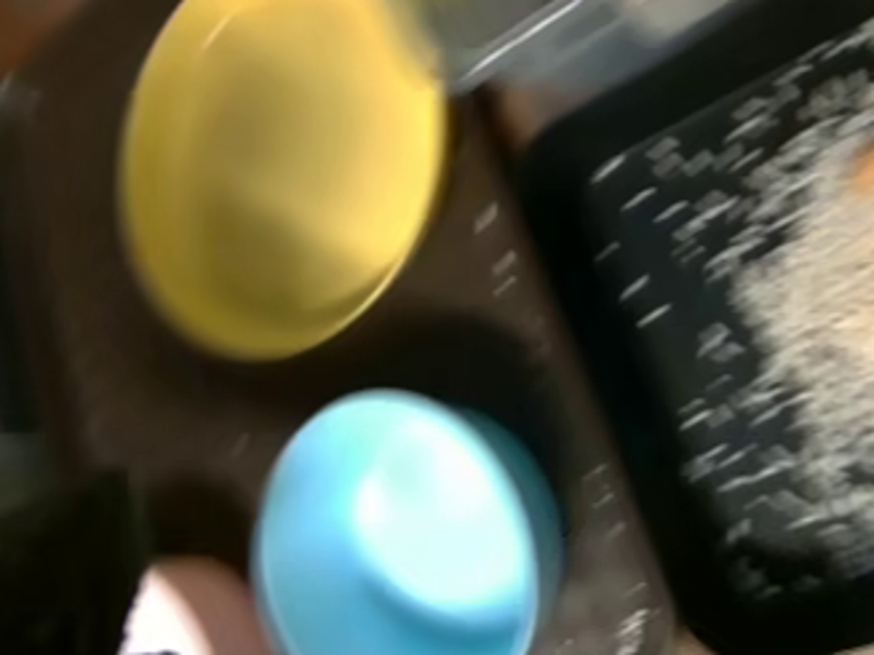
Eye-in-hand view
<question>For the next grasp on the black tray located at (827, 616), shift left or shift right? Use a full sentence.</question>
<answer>In the photo, the black tray located at (827, 616) is found to the right of the gripper.</answer>
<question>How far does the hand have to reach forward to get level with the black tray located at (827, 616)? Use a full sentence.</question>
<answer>Ignoring sideways offset, the black tray located at (827, 616) is ahead of the fingertips along the gripper's axis by 13cm.</answer>
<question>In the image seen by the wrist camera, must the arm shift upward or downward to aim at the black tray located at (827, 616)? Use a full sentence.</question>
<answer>For the fingers to point right at the black tray located at (827, 616), the wrist-cam view says move down.</answer>
